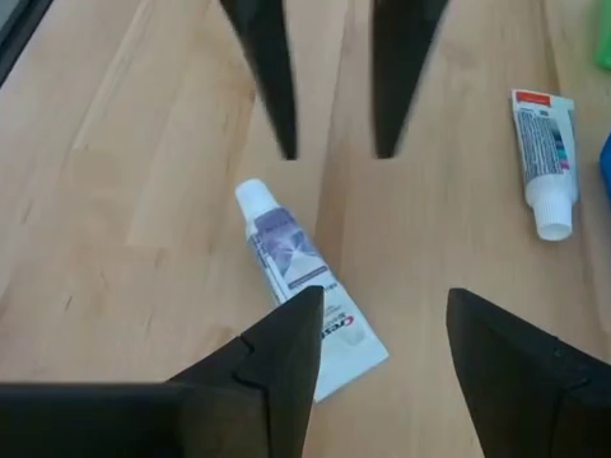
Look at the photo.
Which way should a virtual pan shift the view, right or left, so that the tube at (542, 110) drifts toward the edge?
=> left
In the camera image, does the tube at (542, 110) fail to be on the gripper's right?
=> no
